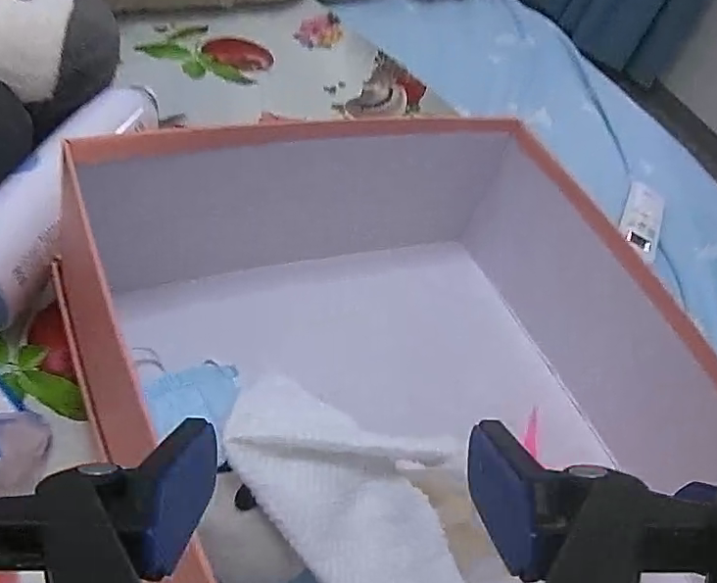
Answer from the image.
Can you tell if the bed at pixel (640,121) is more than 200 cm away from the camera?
no
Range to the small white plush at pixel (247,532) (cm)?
29.3 cm
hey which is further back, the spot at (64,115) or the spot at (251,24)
the spot at (251,24)
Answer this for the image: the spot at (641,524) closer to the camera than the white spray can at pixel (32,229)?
yes
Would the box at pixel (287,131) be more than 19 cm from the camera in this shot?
yes
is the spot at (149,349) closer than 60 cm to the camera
yes
